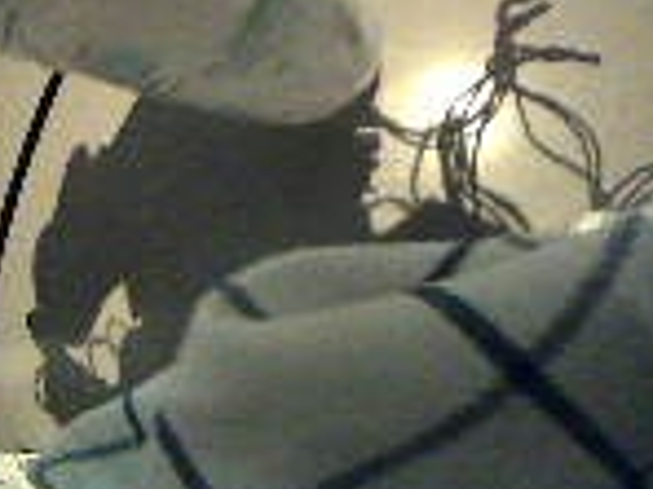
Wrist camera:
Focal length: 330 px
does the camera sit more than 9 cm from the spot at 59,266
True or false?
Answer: true
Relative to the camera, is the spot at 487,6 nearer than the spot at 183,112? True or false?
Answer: true
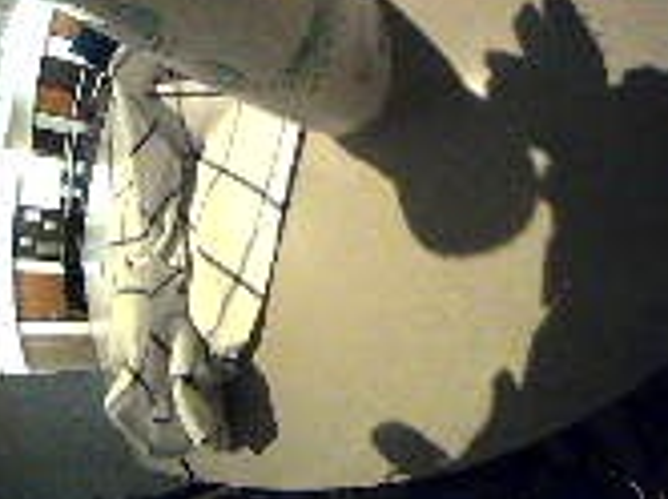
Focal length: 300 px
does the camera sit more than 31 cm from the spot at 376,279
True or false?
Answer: false
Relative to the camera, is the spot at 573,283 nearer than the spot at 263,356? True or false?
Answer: true
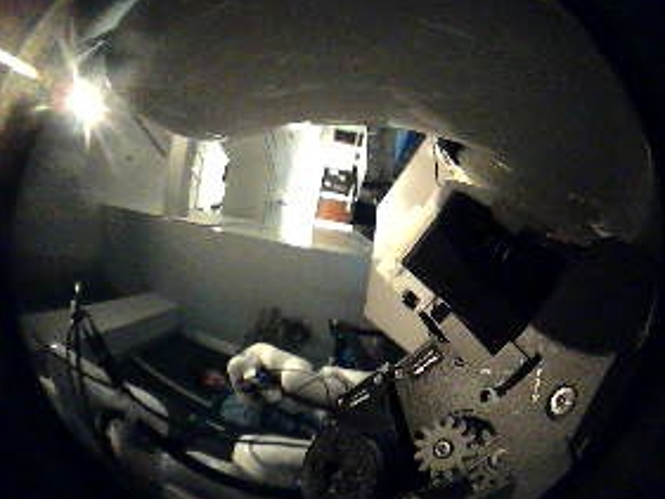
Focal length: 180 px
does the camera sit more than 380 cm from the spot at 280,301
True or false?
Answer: false
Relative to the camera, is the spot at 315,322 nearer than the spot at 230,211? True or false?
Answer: true
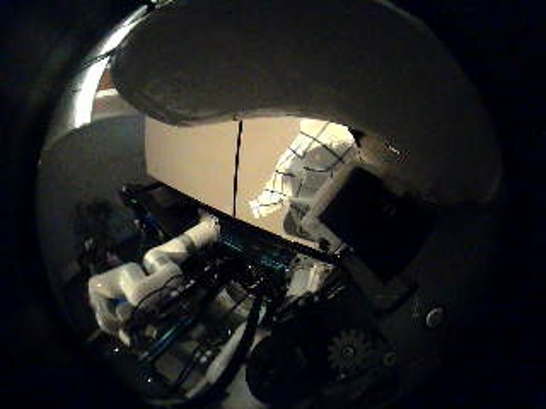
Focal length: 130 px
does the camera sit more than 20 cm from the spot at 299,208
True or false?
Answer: true
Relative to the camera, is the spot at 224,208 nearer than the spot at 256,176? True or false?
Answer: false
